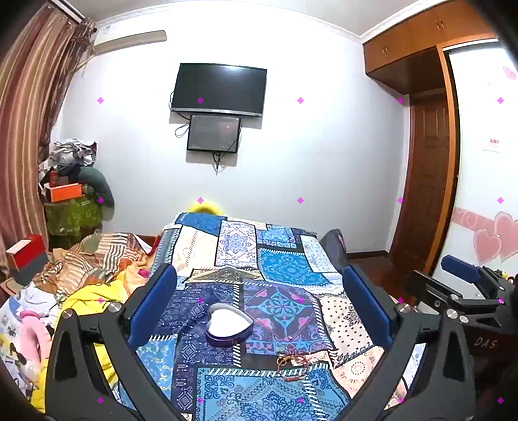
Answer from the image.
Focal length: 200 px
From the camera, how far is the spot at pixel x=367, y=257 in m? Around 2.06 metres.
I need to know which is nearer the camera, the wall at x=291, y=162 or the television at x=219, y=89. The television.
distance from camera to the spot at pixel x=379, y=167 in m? Around 1.81 metres.
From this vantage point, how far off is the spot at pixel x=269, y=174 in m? Around 1.65 metres.
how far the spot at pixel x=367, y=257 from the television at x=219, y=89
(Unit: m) Around 2.31 metres.
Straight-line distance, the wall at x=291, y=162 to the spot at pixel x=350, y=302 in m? Around 1.35 metres.
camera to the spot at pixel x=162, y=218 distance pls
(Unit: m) Around 1.58 metres.
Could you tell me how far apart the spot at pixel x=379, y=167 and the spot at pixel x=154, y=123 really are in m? Around 2.21 metres.
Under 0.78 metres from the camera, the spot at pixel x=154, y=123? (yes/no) No.
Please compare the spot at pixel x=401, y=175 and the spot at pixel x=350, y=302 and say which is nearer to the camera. The spot at pixel x=350, y=302.
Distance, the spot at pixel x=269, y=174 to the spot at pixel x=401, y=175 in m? Around 1.59 metres.
